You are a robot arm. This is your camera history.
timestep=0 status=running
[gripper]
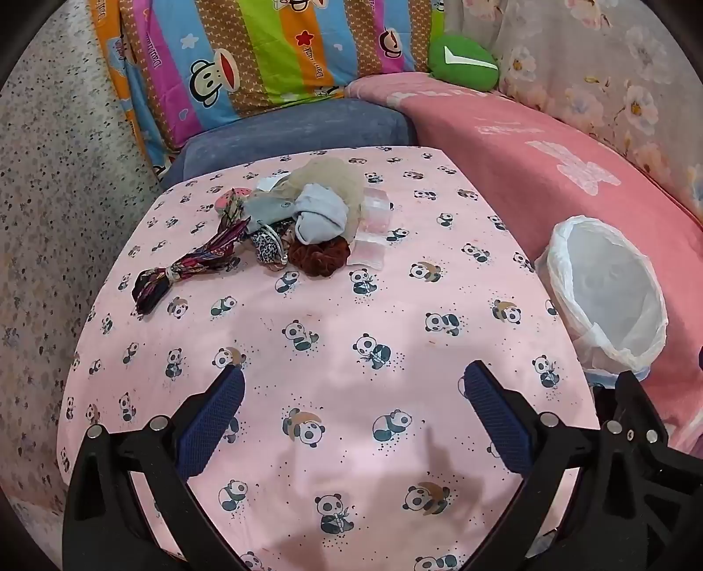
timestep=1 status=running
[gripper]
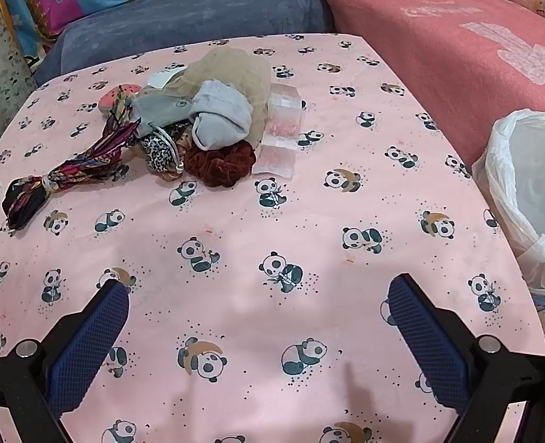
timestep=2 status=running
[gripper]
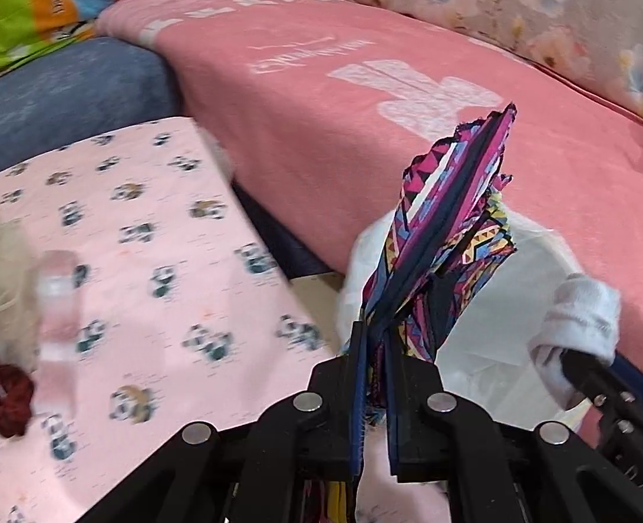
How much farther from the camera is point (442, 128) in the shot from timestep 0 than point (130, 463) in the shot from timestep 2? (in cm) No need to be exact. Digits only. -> 42
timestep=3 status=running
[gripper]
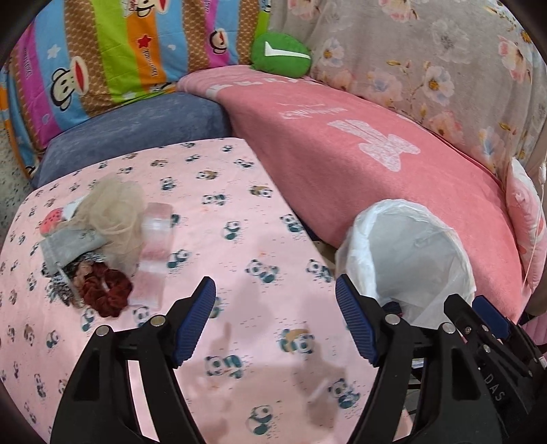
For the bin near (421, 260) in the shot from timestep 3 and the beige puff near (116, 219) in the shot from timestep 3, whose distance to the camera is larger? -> bin
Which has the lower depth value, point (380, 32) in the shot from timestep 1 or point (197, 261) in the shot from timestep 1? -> point (197, 261) in the shot from timestep 1
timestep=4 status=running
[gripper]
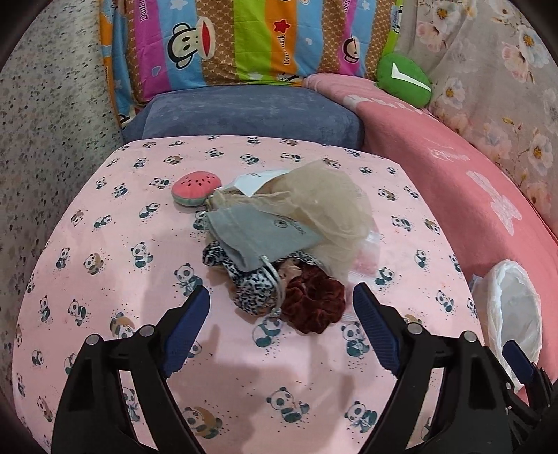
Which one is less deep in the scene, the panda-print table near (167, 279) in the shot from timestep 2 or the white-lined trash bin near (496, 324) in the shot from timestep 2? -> panda-print table
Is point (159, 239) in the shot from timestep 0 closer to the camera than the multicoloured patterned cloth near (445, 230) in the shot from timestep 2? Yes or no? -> No.
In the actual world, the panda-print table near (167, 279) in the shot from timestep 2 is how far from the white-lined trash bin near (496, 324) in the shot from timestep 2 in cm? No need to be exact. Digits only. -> 38
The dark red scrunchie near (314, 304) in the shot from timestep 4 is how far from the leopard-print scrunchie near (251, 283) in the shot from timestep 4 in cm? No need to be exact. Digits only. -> 6
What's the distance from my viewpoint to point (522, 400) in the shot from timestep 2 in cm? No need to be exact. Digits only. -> 34
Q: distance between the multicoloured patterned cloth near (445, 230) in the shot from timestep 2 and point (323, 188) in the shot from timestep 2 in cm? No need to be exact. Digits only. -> 40
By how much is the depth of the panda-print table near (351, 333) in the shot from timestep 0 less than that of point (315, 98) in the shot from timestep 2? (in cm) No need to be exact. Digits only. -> 19
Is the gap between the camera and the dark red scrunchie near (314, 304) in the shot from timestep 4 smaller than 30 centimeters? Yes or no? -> Yes.
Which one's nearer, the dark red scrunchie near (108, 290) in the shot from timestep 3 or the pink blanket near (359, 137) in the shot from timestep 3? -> dark red scrunchie
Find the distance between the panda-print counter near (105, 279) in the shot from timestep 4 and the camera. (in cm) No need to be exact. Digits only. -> 18
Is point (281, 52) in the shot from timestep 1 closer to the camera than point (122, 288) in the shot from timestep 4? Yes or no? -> No.
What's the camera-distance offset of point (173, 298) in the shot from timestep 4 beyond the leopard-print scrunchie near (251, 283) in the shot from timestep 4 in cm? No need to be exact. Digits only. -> 3
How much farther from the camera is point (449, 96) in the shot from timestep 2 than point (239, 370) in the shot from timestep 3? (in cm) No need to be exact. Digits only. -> 34
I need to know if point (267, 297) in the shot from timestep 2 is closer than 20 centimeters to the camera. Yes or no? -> No.
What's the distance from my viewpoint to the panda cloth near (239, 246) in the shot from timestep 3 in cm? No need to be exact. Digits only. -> 26
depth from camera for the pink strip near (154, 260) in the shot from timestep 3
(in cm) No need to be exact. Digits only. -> 22
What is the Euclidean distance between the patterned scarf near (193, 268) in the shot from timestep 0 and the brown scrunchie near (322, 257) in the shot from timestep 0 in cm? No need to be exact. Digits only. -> 17
